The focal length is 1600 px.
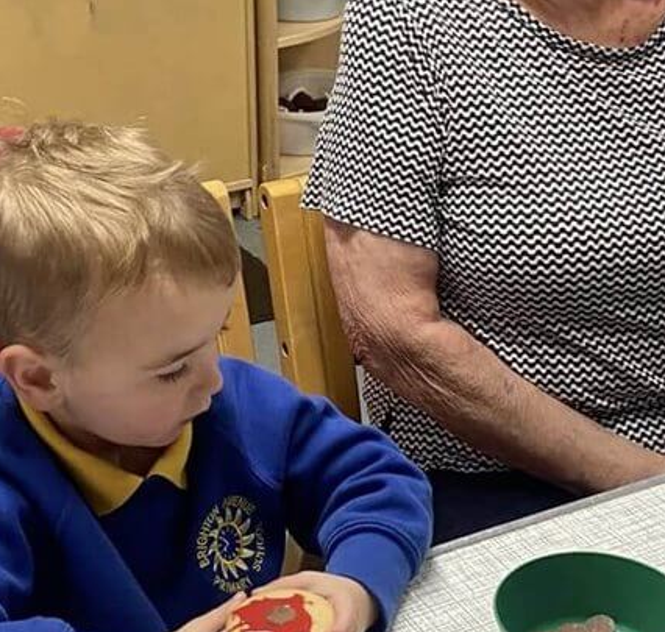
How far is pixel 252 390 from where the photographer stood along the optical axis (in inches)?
45.1

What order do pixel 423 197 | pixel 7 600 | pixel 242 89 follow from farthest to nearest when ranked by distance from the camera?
pixel 242 89
pixel 423 197
pixel 7 600

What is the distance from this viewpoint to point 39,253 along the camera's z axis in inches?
39.6

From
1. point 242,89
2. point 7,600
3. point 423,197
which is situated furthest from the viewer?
point 242,89

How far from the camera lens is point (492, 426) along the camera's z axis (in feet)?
4.69

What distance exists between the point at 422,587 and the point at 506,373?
0.41 meters

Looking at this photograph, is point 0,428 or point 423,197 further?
point 423,197

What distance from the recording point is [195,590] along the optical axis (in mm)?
1137

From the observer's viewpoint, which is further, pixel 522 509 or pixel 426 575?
pixel 522 509

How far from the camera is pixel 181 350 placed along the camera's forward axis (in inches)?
39.9

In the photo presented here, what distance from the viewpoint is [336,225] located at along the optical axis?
1.42 metres

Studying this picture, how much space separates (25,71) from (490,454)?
179 cm

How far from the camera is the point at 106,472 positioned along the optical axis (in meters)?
1.07

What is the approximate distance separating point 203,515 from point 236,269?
0.18 m

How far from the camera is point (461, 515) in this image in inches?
58.8

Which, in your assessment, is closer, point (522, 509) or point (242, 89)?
point (522, 509)

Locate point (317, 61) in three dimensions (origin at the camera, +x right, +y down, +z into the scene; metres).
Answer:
(-0.03, -0.54, 3.37)

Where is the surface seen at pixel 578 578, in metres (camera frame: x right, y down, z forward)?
(0.15, 0.16, 1.00)

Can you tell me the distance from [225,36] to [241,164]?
274 millimetres

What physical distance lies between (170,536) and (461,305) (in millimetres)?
443

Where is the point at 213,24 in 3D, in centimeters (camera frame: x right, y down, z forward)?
(-23, -57, 313)

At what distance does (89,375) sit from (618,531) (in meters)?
0.38

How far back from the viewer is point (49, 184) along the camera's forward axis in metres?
1.02
